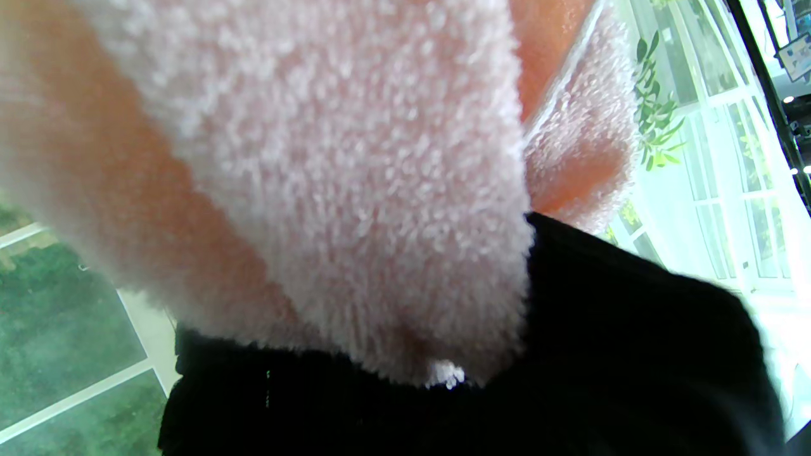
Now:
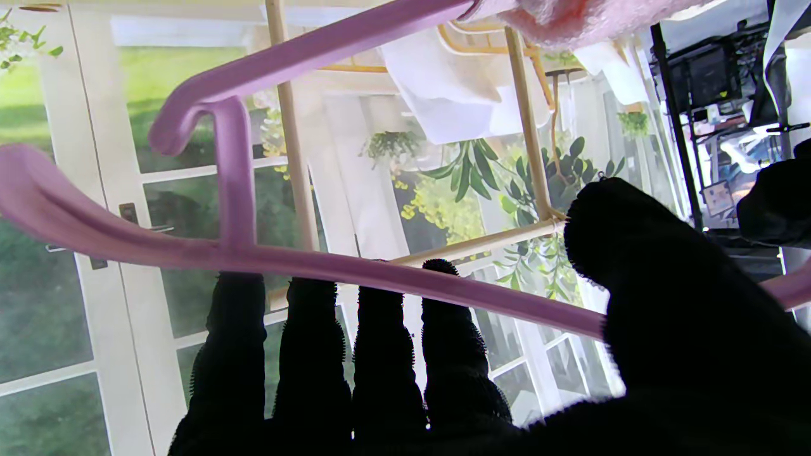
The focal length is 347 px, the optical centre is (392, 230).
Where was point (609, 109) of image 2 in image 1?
out of view
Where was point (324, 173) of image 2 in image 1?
hidden
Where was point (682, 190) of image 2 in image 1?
[742, 54]
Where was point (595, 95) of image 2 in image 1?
out of view
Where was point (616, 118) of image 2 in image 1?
out of view
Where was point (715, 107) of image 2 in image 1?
out of view
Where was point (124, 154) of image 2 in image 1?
hidden
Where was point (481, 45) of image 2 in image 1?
out of view
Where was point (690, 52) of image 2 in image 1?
out of view
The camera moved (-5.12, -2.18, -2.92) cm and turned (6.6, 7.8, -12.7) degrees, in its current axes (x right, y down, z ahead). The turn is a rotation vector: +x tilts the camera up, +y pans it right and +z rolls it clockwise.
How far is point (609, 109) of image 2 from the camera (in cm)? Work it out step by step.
Match in image 1: out of view, so can't triangulate
Depth ≈ 73.5 cm
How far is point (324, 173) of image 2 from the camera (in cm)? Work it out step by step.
Match in image 1: hidden, so can't triangulate
Depth ≈ 53.4 cm
